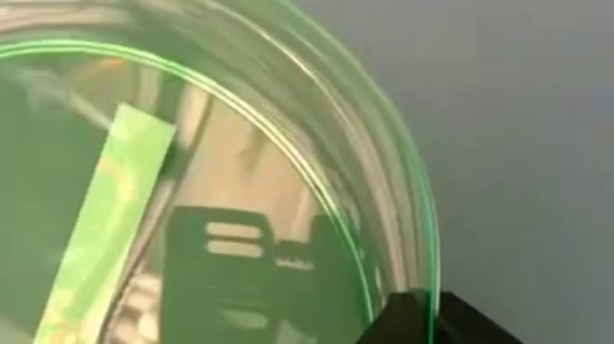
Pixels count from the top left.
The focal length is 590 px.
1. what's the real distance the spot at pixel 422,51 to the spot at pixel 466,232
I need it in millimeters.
31 millimeters.
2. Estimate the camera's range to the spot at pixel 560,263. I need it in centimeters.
9.6 centimeters.
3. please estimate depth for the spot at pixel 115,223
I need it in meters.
0.117 meters.
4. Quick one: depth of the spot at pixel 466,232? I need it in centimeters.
9.9 centimeters.
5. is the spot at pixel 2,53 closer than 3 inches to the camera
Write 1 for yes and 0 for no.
0
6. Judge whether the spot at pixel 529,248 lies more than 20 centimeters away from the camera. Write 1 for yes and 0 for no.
0
